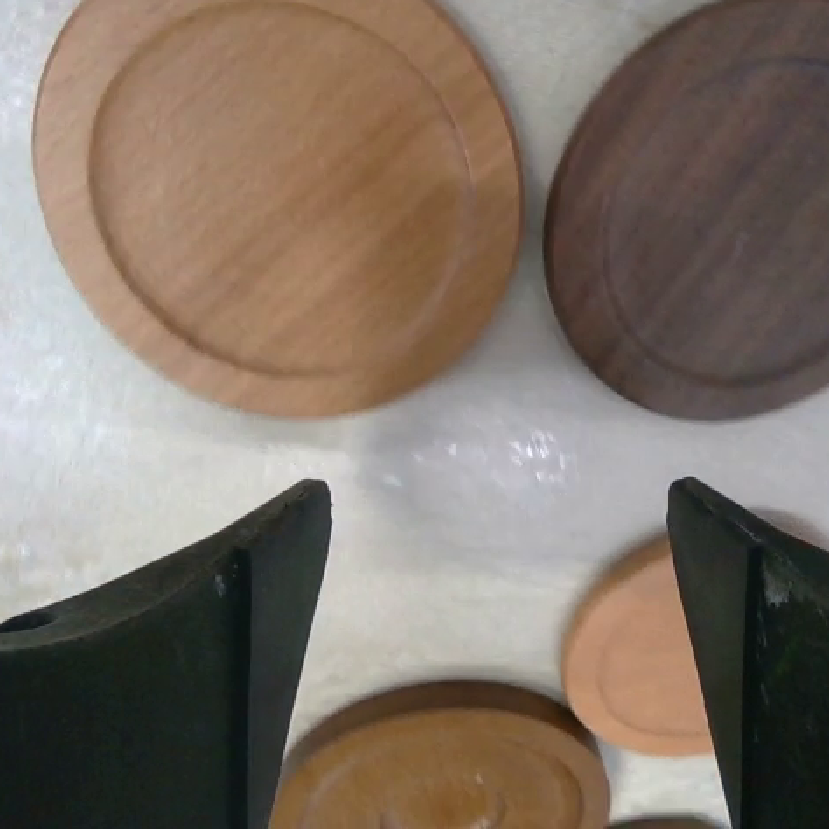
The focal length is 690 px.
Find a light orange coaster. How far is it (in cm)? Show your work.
Position in the image: (278, 181)
Edges: (42, 202), (520, 202)
Size in pixels = 520 - 42 = 478 px
Physical size ≈ 9.1 cm
Distance from the camera = focal length × physical size / size in pixels = 690 × 9.1 / 478 = 13.1 cm
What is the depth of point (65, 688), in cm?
6.1
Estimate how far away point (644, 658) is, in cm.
20.0
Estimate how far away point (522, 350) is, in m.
0.155
